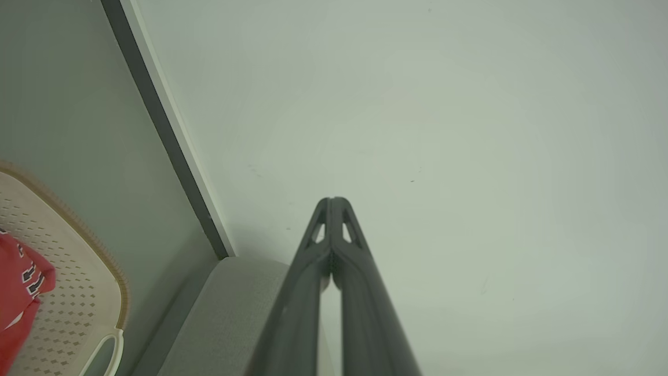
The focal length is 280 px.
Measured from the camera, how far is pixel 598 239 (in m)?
0.644

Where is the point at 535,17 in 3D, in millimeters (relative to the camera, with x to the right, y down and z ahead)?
(353, -300, 490)

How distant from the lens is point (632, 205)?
22.98 inches

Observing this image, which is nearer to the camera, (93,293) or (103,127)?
(93,293)

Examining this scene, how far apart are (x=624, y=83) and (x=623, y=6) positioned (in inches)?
5.18

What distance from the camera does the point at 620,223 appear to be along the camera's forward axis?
2.008ft

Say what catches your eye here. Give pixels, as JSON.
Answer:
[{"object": "basket", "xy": [82, 266]}]

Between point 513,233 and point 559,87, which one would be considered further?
point 513,233

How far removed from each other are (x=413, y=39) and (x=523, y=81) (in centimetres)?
22.2

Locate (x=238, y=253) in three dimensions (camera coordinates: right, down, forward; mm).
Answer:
(-274, 188, 799)

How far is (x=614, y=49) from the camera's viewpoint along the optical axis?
47.2 cm

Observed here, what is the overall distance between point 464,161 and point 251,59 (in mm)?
473

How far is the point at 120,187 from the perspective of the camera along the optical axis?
1.852 feet

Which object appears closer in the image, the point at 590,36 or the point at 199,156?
the point at 590,36

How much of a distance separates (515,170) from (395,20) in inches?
14.81

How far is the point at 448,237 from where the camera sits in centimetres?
67.1

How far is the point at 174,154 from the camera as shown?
2.143ft

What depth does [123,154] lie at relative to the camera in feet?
1.888
